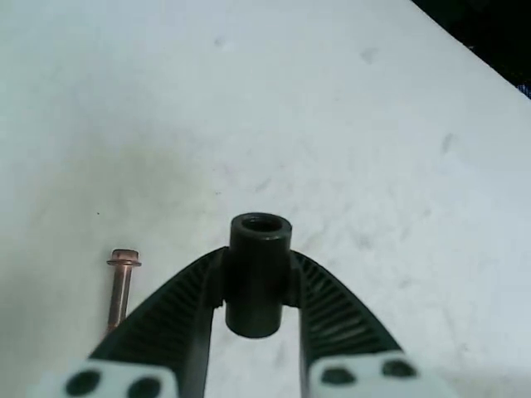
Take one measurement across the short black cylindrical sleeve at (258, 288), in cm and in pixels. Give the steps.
Actual span ≈ 4.4 cm
Edge pixels: (258, 212), (258, 337)
Apparent span = 337 - 212 = 125 px
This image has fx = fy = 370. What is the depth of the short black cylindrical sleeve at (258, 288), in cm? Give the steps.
Depth = focal length × actual span / apparent span = 370 × 4.4 / 125 = 13.0 cm
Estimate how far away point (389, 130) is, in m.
0.33
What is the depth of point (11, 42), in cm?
27.5
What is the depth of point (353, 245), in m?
0.28
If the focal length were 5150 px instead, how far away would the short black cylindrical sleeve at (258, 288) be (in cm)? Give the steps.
Depth = focal length × actual span / apparent span = 5150 × 4.4 / 125 = 181.3 cm
